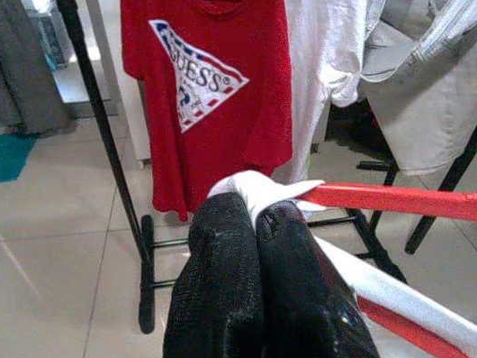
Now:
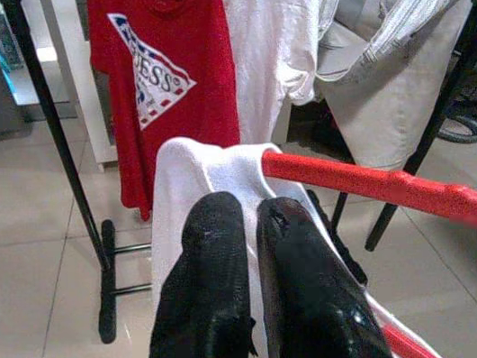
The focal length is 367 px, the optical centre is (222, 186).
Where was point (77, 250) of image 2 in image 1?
[118, 243]
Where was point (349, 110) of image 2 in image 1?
[393, 110]
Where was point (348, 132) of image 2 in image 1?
[390, 132]
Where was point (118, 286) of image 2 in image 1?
[157, 279]
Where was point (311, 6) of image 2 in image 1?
[359, 7]
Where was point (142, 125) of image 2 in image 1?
[184, 127]
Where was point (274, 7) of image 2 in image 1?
[320, 9]
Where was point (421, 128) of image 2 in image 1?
[470, 129]
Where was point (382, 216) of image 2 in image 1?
[424, 220]
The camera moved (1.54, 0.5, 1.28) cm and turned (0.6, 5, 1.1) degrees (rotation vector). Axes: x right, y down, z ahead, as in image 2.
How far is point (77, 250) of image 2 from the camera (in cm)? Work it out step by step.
Match in image 1: (118, 243)
Lens distortion: small
Without the rotation = (118, 243) rotated by (-0.6, -5, -1.1) degrees = (83, 251)
Parallax in x = 83 − 77 = 6 px, too small to triangulate
Depth by eye ≈ 106.5 cm
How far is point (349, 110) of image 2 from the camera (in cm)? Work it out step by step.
Match in image 1: (393, 110)
Lens distortion: small
Without the rotation = (393, 110) rotated by (-0.6, -5, -1.1) degrees = (354, 114)
Parallax in x = 354 − 349 = 5 px, too small to triangulate
Depth by eye ≈ 77.5 cm
